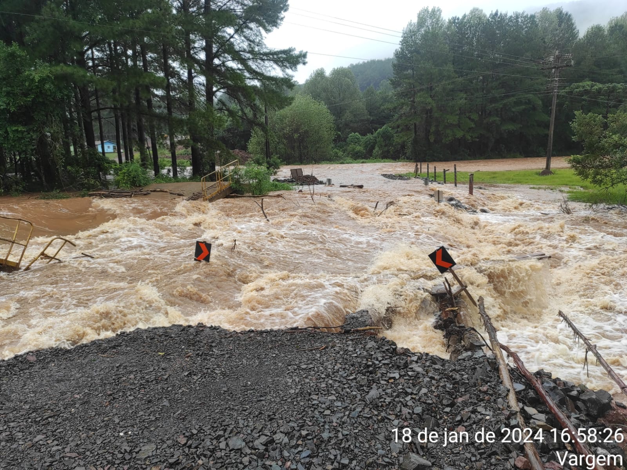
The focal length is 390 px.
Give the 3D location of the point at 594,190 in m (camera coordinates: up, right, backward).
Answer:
(2.28, 14.41, -20.19)

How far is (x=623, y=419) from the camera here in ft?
13.3

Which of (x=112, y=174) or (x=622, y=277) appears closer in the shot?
(x=622, y=277)

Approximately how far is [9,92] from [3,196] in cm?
469

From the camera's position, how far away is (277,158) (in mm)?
35000

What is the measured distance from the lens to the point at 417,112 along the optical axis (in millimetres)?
48812

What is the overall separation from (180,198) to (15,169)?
26.9 ft

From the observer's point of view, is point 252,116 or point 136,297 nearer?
point 136,297

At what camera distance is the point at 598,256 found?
10453 mm

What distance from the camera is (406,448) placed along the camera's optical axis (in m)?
3.59

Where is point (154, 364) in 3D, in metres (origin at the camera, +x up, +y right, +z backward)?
(-1.70, -2.07, -5.14)

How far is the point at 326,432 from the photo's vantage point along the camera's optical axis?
3.77 metres

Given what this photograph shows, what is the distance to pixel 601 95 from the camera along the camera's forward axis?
4356cm

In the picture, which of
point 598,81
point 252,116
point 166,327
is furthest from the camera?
point 598,81

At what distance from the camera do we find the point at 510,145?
169 ft

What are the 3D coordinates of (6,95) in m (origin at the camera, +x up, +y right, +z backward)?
(5.66, -12.49, -16.00)

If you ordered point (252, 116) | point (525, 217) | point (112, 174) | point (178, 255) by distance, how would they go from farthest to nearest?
point (252, 116) > point (112, 174) > point (525, 217) > point (178, 255)

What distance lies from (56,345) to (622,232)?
15641 millimetres

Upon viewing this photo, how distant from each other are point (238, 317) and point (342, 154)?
54.8 metres

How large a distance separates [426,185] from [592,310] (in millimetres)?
17893

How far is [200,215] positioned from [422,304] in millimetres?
10496

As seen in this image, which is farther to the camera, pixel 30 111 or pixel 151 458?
pixel 30 111

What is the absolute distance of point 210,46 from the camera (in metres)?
23.3
